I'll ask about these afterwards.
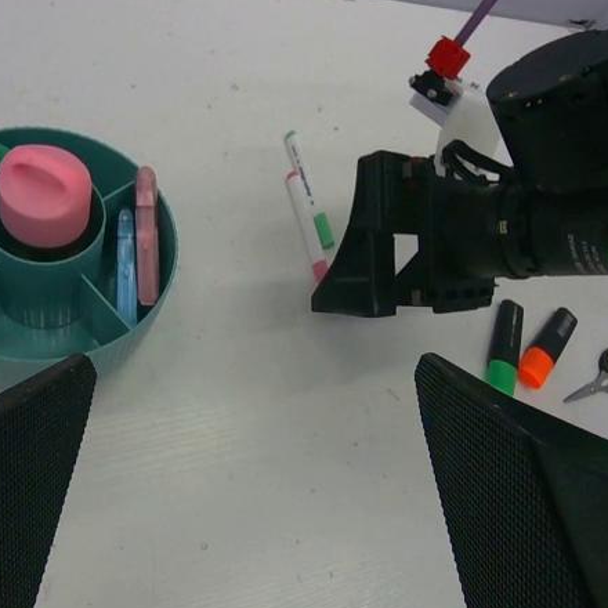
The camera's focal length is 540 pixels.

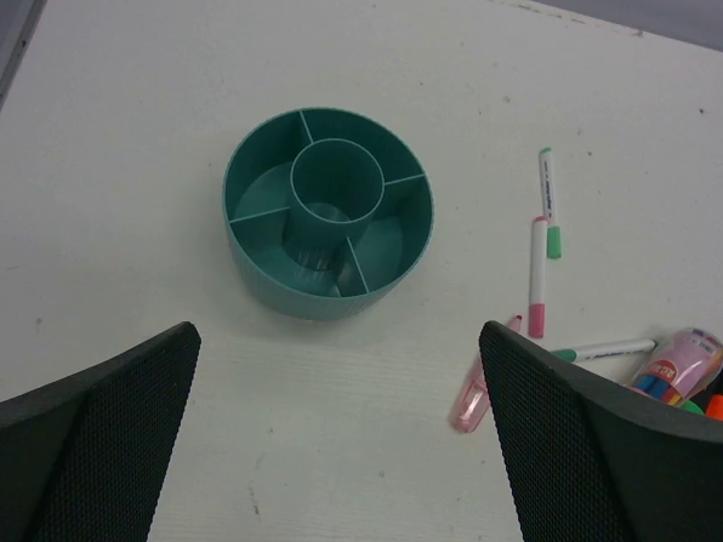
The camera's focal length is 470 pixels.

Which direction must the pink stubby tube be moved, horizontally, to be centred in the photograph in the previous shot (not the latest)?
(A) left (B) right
B
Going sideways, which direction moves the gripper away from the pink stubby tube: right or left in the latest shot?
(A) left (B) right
A
